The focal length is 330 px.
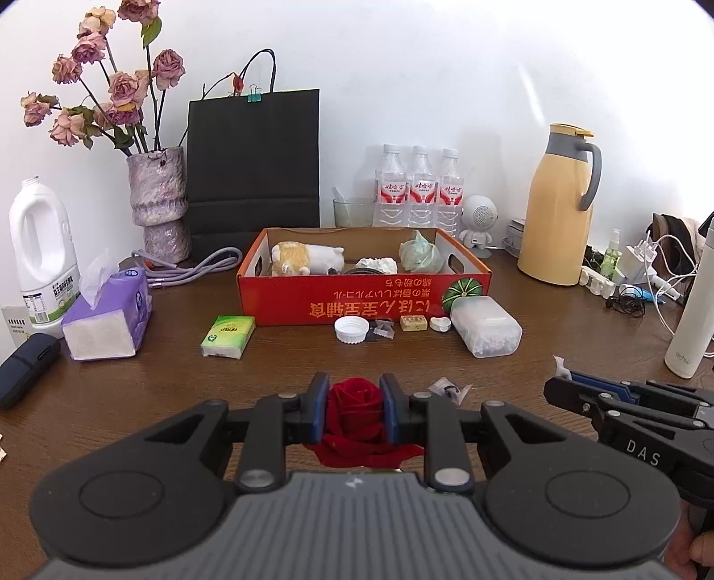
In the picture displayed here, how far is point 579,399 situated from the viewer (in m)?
0.16

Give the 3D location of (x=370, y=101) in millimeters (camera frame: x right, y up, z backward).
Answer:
(30, 404, -597)

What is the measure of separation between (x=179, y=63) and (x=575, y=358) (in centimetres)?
74.2

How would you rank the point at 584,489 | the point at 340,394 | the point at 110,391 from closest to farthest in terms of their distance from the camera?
1. the point at 584,489
2. the point at 340,394
3. the point at 110,391

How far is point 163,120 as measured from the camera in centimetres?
55.7

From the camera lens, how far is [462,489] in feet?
0.18

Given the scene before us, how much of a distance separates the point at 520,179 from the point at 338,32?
20.80 inches

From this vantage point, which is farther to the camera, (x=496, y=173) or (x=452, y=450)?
(x=496, y=173)

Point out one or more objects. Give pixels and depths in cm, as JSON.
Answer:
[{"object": "red box", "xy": [364, 301], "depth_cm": 41.2}]

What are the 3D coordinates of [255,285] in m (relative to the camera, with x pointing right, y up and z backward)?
(-0.119, 0.016, -0.385)

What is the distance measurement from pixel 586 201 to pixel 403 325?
0.41m

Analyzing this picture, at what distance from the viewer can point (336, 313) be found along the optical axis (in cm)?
41.6

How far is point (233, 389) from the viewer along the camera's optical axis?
30.9cm

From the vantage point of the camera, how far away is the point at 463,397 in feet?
1.01

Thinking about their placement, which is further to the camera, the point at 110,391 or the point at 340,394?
the point at 110,391

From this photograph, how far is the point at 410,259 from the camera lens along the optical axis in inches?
21.96

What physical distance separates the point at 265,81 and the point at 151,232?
1.250ft

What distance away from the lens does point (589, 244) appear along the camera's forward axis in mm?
778
